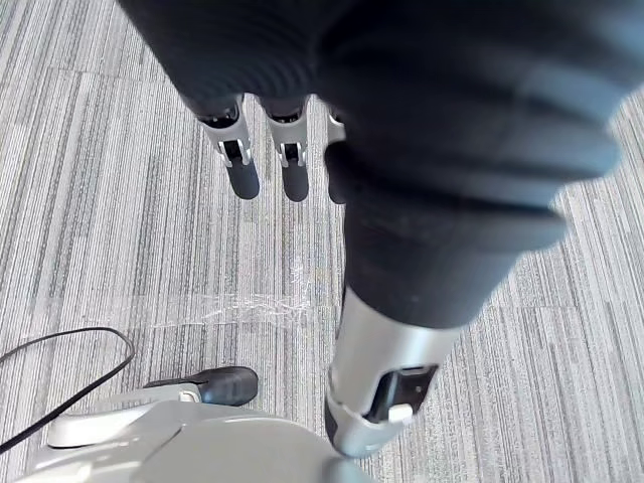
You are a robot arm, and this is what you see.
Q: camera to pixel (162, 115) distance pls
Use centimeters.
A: Roughly 62.3cm from the viewpoint.
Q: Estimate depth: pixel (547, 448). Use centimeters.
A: It's 70.5cm away.
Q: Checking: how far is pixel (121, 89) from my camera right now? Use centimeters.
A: Estimated at 61.2cm.
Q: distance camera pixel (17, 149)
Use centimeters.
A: 53.4cm from the camera.
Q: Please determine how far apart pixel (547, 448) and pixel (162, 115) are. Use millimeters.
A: Approximately 1118mm.
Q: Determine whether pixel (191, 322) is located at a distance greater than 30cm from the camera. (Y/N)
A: Y
